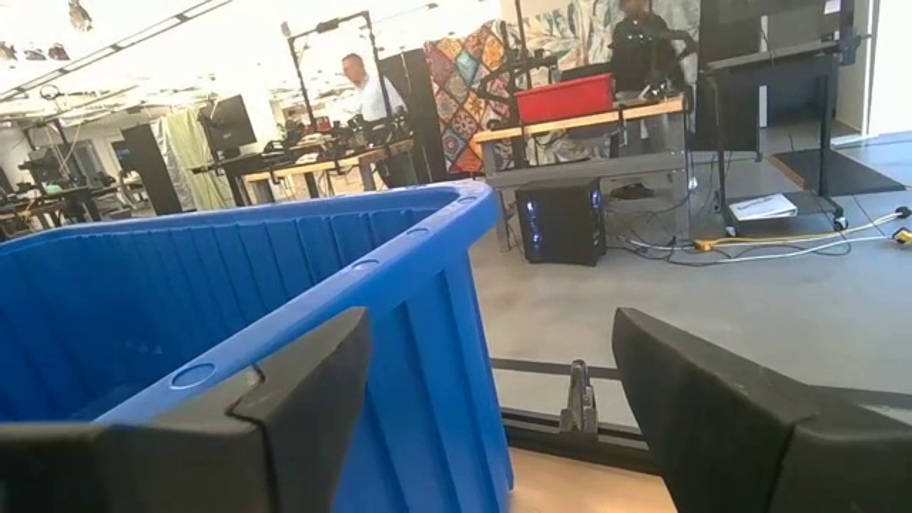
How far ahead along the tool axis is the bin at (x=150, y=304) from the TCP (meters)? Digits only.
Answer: 0.280
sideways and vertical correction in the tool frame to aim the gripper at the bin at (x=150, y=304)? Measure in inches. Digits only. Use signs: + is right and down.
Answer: -11.4, 5.3
